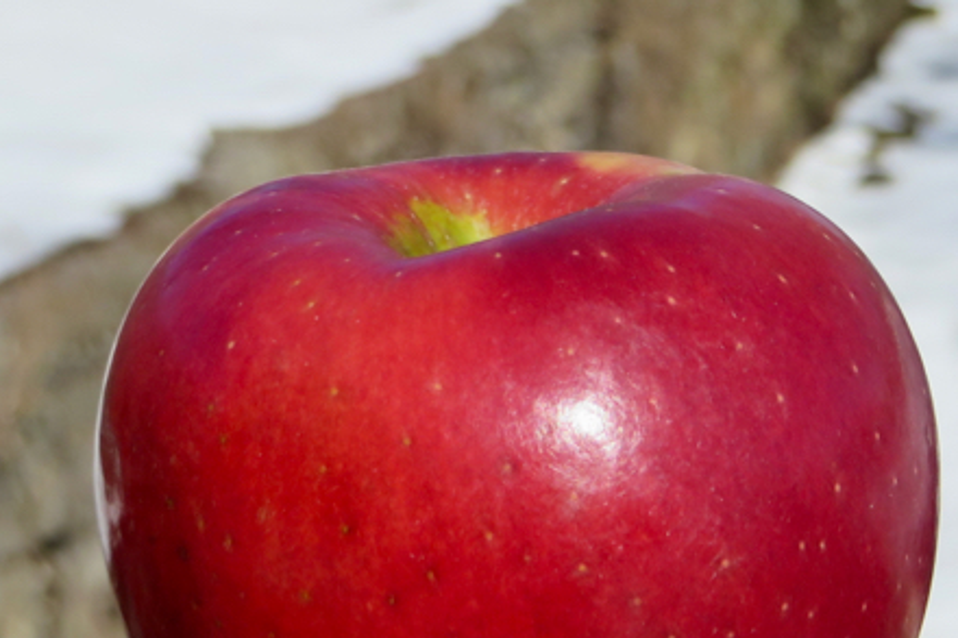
Tell me how far into the scene the red apple sits, measured from the camera. 22.0 cm
